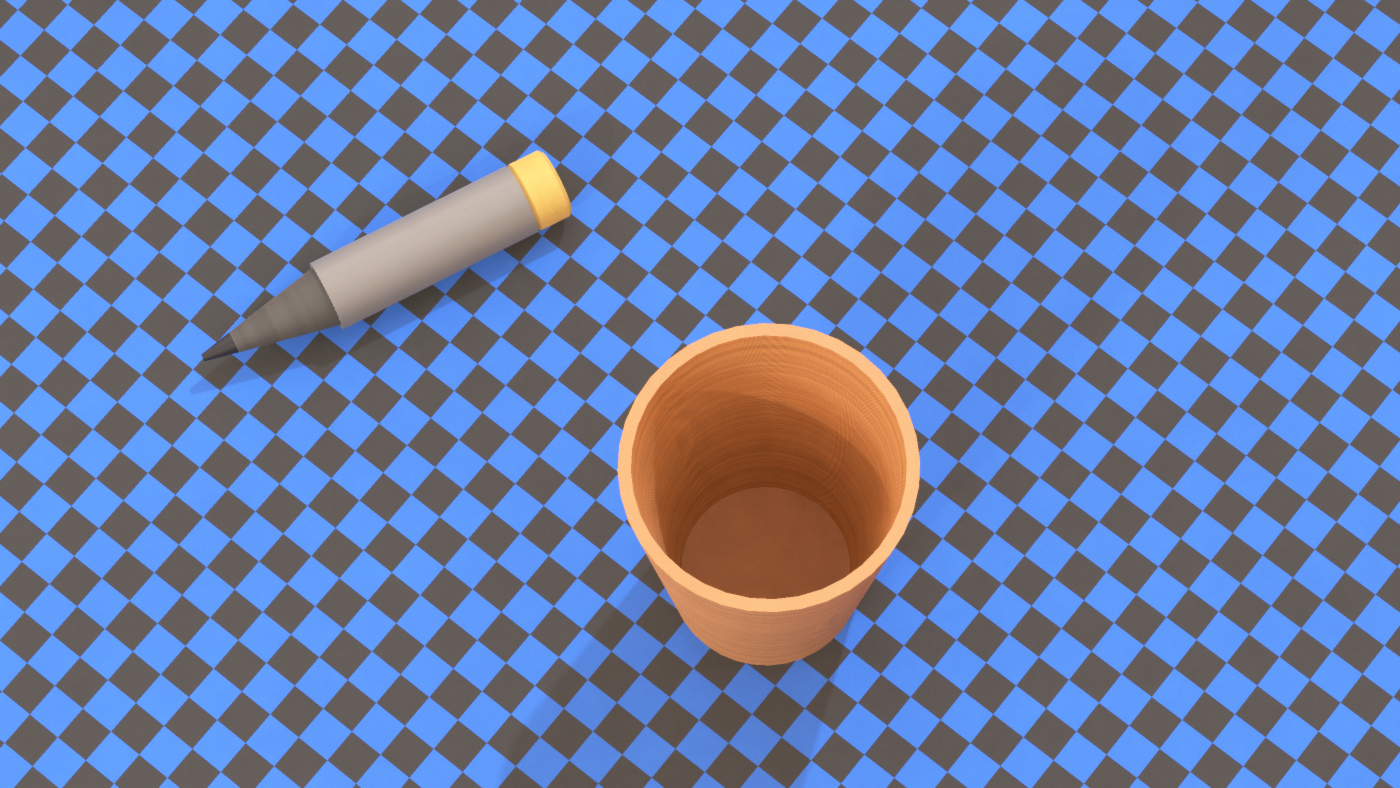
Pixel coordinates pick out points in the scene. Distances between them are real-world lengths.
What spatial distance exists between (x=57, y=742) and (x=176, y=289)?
121 mm

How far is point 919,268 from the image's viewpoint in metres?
0.94

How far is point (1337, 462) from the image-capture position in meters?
0.92

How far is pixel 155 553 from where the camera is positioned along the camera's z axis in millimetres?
916

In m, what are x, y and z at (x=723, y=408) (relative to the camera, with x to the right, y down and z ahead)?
(0.006, 0.003, 0.869)

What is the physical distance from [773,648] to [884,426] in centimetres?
6.8

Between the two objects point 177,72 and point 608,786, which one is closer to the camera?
point 608,786

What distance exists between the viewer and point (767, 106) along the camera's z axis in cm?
95.3

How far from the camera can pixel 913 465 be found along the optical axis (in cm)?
82.8

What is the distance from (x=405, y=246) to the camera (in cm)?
92.1

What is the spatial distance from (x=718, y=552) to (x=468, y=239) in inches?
4.00

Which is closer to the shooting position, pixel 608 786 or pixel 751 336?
pixel 751 336

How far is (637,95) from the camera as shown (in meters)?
0.95

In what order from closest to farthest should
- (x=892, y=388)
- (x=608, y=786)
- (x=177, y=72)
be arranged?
(x=892, y=388)
(x=608, y=786)
(x=177, y=72)

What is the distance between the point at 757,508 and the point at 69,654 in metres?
0.17

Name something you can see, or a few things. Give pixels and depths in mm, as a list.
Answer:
- marker [409,255]: 921 mm

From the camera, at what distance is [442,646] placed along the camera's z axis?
908mm

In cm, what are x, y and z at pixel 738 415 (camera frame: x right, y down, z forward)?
(0.9, 0.5, 87.5)
